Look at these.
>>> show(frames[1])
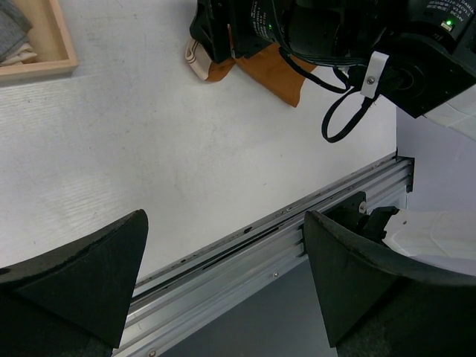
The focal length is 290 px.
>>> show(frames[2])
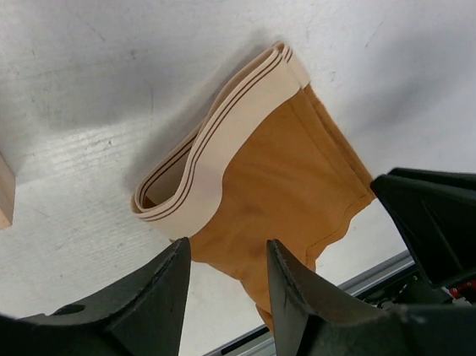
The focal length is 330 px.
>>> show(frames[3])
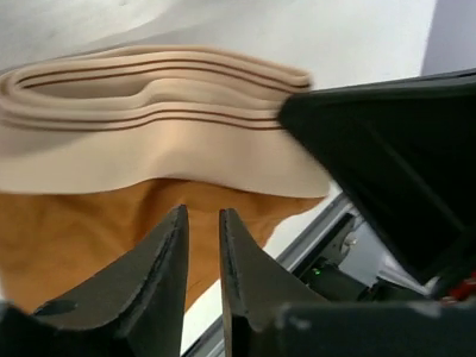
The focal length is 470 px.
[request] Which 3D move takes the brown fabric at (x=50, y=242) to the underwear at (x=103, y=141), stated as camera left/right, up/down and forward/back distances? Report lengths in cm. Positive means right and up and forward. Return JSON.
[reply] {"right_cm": 2.6, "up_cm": 4.3, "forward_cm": -1.4}
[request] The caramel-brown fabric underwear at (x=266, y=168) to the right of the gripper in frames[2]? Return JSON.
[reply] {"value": true}
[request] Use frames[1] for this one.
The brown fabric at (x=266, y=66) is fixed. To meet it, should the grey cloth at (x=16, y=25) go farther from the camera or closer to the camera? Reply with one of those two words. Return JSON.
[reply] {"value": "farther"}
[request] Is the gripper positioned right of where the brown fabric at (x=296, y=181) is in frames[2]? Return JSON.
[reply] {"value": false}
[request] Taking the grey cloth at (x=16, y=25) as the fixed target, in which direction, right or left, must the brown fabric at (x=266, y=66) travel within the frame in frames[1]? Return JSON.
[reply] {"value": "left"}
